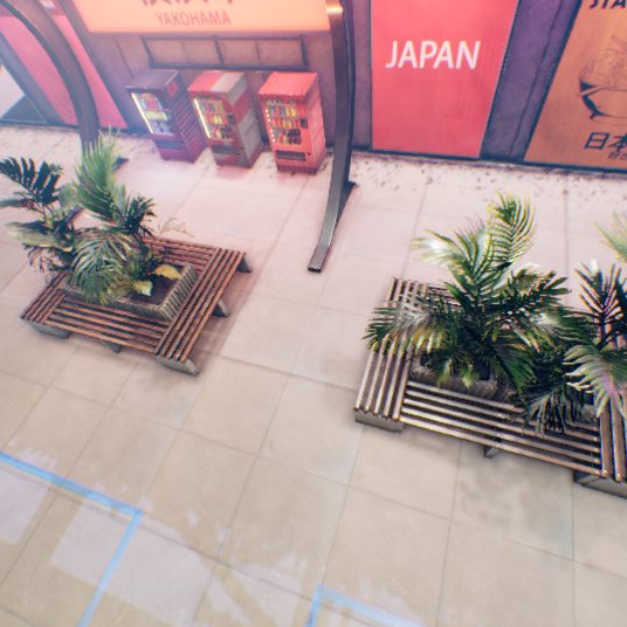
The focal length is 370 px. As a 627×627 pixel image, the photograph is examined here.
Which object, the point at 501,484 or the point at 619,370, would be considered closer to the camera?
the point at 619,370

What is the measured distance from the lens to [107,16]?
9.00 metres

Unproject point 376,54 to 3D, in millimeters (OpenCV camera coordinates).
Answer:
(1316, -5431, 7899)

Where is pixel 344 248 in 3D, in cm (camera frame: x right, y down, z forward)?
(69, -143, 831)

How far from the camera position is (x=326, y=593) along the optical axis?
4930 mm

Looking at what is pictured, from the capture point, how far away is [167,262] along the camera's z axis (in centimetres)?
750

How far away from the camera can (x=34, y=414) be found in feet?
23.1

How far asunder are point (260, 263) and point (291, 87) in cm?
404

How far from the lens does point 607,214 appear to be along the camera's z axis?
7.86 metres

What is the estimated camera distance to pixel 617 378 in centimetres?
347

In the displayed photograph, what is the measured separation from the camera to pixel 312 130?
9030 millimetres

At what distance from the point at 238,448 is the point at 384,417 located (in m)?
2.48

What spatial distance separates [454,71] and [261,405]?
7.66m

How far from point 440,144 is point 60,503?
1053 cm

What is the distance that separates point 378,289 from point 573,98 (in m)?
5.36

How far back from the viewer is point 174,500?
5847 mm

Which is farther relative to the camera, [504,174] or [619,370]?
[504,174]

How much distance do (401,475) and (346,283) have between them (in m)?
3.80

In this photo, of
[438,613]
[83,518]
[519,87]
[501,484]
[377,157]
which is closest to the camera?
[438,613]

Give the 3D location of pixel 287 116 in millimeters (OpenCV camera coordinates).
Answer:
(-618, -4646, 8890)

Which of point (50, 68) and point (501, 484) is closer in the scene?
point (501, 484)

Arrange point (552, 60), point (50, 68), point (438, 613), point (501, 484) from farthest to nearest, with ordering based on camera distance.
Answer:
1. point (50, 68)
2. point (552, 60)
3. point (501, 484)
4. point (438, 613)

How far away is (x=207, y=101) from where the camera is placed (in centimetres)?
927
